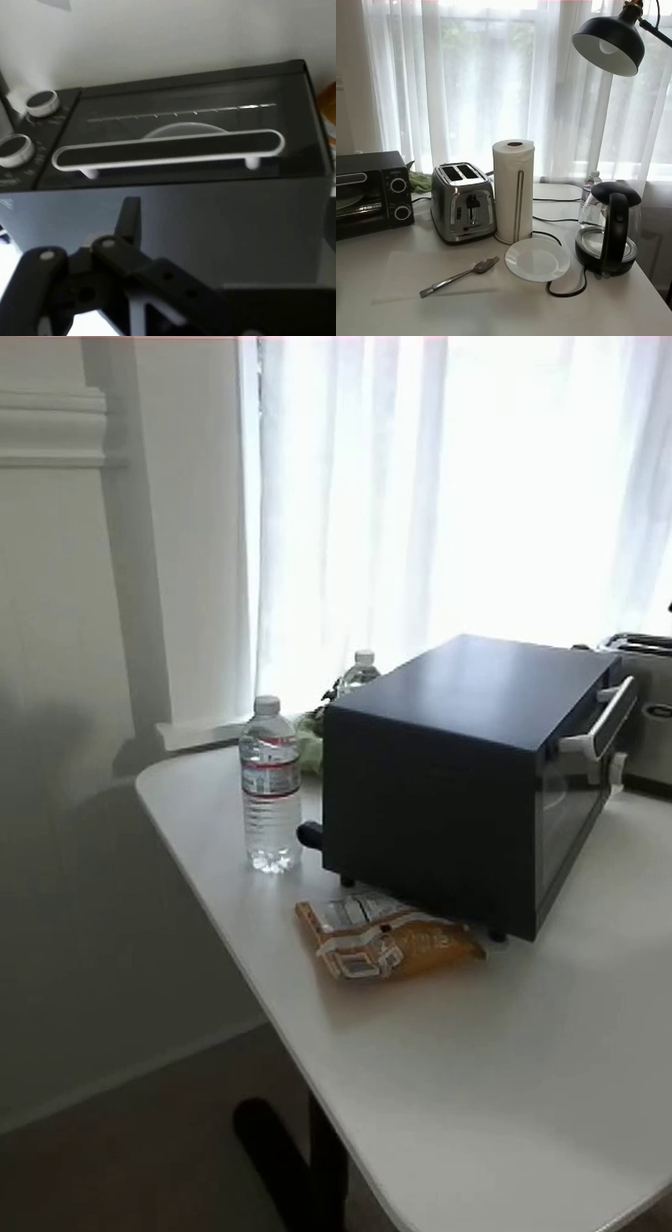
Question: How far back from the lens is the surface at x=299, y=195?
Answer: 29.5 cm

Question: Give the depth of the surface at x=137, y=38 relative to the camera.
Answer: 43.6 cm

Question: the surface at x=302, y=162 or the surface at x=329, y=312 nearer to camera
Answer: The surface at x=329, y=312

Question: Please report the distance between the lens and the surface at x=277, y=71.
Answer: 41.2 cm

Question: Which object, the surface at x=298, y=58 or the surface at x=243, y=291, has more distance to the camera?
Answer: The surface at x=298, y=58

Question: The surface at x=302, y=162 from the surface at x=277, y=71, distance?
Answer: 16.3 cm

